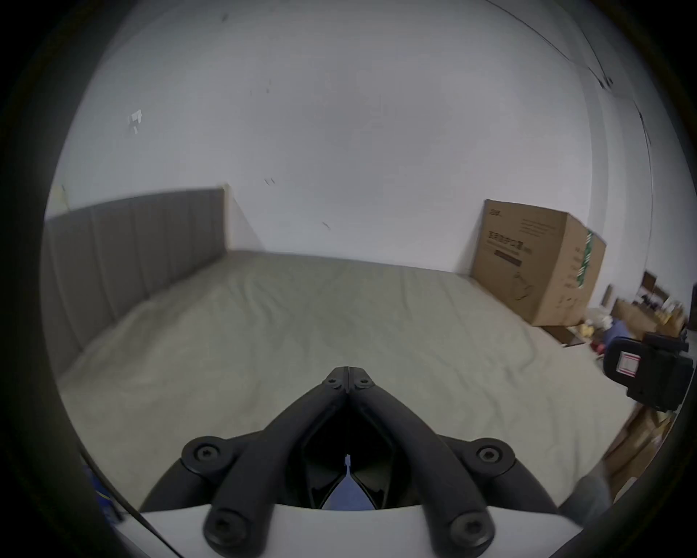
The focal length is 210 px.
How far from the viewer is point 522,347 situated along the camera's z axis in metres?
0.49

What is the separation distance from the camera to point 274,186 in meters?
0.97

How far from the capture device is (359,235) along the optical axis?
108.8cm

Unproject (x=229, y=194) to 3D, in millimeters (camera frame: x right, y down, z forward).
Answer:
(-671, -480, 968)

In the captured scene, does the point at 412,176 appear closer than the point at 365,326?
No

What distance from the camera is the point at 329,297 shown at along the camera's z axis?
0.68 m

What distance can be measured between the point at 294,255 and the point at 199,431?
0.94m

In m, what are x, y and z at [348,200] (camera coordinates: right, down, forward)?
(-0.004, -0.409, 1.017)

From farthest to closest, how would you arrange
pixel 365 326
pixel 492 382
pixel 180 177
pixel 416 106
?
pixel 180 177
pixel 416 106
pixel 365 326
pixel 492 382

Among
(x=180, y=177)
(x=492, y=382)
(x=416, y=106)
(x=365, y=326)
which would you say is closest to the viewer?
(x=492, y=382)

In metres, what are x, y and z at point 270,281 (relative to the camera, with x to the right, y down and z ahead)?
(-0.294, 0.008, 0.737)

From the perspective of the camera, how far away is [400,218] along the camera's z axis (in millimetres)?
1056

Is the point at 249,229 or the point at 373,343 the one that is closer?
the point at 373,343

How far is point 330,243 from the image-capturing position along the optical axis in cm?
110.1

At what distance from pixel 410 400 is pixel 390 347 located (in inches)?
6.30

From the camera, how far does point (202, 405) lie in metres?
0.25

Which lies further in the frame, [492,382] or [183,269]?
[183,269]

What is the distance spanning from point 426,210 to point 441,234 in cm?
16.9

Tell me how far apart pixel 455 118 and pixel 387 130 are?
16.56 inches

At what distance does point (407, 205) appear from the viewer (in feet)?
3.37

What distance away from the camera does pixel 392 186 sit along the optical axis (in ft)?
3.24

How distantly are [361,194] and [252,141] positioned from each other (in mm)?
669

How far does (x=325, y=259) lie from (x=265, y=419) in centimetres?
85.0
